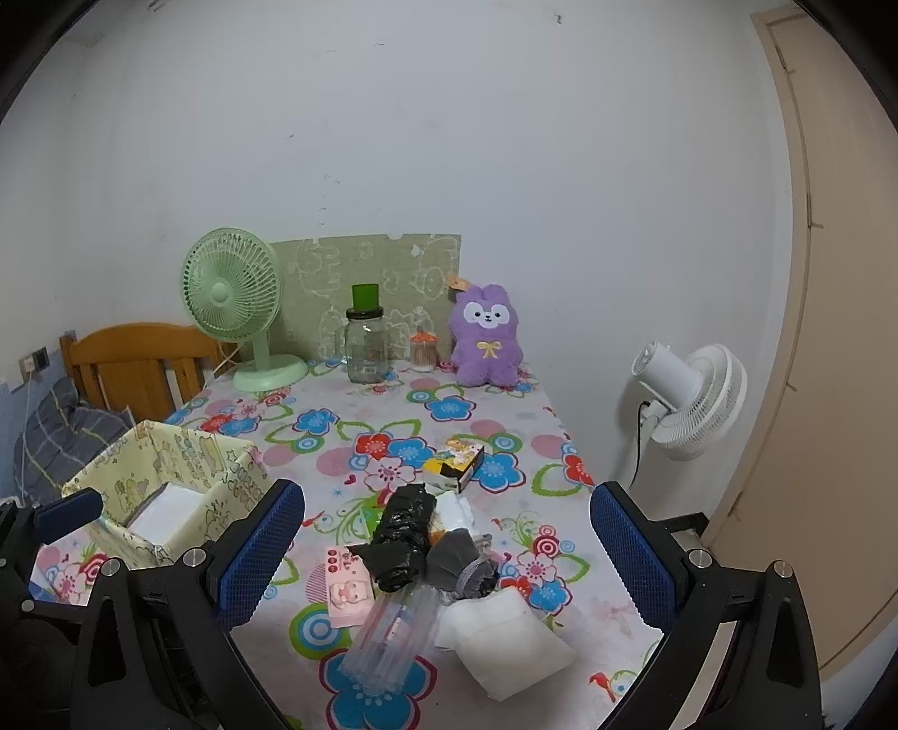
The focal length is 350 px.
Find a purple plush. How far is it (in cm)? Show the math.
Position in the image: (488, 353)
Edge pixels: (455, 337), (516, 334)
Span in the image = sqrt((516 - 455)**2 + (337 - 334)**2) = 61 px
True span ~ 11.9 cm
Distance = focal length * true span / span in the image = 350 * 11.9 / 61 = 68.3 cm
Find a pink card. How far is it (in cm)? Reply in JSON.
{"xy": [351, 594], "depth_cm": 24.3}
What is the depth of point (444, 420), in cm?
54.1
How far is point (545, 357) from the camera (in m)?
0.80
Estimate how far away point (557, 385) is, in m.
0.83
